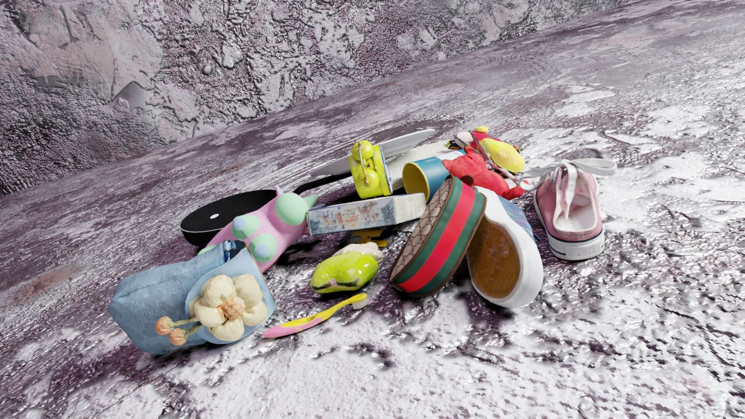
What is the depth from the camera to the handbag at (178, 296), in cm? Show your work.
Edge pixels: (121, 328), (263, 277)
Real size parallel to the image plane ≈ 18.8 cm
Size in pixels = √((263 - 121)² + (328 - 277)²) = 151 px
Focal length ≈ 530 px
Depth = focal length × real size / size in pixels = 530 × 18.8 / 151 = 66.0 cm
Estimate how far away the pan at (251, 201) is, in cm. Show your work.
Edge pixels: (196, 247), (348, 172)
Real size parallel to the image plane ≈ 33.2 cm
Size in pixels = √((348 - 196)² + (247 - 172)²) = 169 px
Depth = focal length × real size / size in pixels = 530 × 33.2 / 169 = 104.1 cm
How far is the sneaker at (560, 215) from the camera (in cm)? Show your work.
Edge pixels: (566, 159), (566, 260)
Real size parallel to the image plane ≈ 13.2 cm
Size in pixels = 260 - 159 = 101 px
Depth = focal length × real size / size in pixels = 530 × 13.2 / 101 = 69.3 cm
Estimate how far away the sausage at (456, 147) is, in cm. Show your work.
Edge pixels: (445, 144), (520, 147)
Real size parallel to the image plane ≈ 14.3 cm
Size in pixels = √((520 - 445)² + (147 - 144)²) = 75 px
Depth = focal length × real size / size in pixels = 530 × 14.3 / 75 = 101.1 cm
